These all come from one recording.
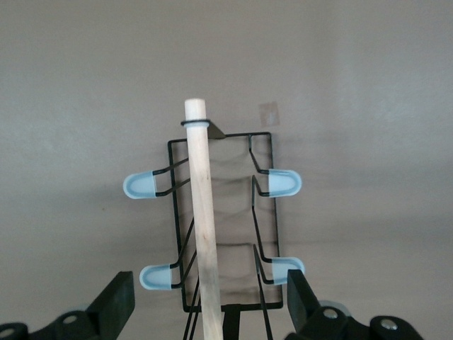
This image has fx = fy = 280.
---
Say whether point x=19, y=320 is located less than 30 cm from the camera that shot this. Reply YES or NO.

NO

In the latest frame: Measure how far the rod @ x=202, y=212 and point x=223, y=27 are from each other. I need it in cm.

Close to 26.4 cm.

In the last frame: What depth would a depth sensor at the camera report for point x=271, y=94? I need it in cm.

34.3 cm, roughly.

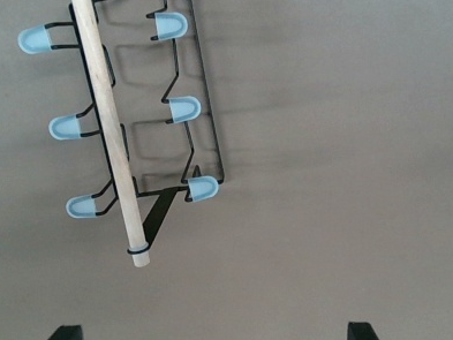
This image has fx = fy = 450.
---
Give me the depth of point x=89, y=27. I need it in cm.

About 32.7 cm from the camera.

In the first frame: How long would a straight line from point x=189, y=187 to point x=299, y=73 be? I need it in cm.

Straight line: 19.9 cm.

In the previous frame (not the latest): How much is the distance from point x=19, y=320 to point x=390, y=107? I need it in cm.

Approximately 57.5 cm.

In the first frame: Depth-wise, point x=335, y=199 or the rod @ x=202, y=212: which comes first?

The rod @ x=202, y=212 is the nearer one.

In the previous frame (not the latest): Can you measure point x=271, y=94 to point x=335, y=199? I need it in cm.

15.4 cm

